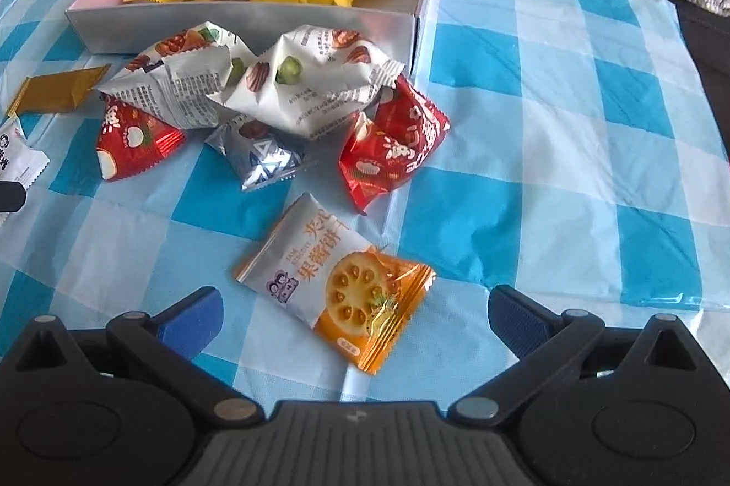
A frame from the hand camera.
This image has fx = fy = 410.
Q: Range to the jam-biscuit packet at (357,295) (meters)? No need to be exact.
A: 0.16 m.
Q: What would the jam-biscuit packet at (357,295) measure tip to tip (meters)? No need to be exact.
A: 0.07 m.
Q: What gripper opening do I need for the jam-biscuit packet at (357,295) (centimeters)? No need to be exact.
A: 4 cm.
